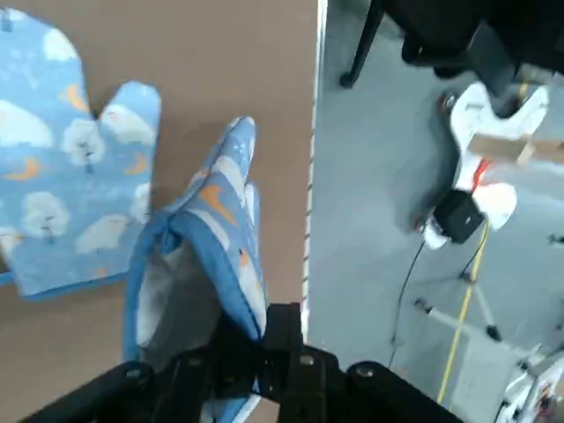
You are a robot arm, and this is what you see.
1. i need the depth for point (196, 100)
37.0 centimeters
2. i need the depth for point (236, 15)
35.8 centimeters
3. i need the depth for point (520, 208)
242.3 centimeters
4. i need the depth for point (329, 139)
140.5 centimeters
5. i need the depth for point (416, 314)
227.0 centimeters
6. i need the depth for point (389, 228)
180.3 centimeters
